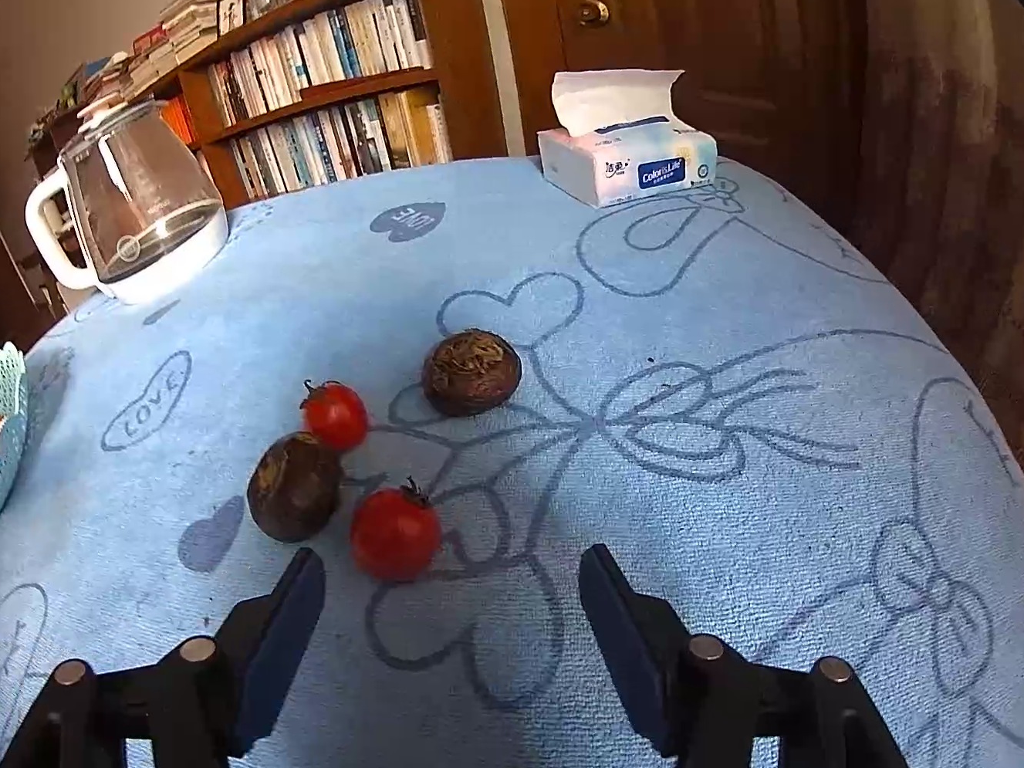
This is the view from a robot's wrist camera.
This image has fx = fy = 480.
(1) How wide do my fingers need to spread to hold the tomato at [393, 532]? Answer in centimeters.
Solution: ~2.9 centimeters.
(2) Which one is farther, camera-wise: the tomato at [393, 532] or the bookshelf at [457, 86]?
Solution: The bookshelf.
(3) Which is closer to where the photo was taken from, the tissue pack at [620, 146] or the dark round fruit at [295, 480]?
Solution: The dark round fruit.
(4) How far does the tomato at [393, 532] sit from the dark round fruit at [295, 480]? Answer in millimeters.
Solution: ~41 millimeters.
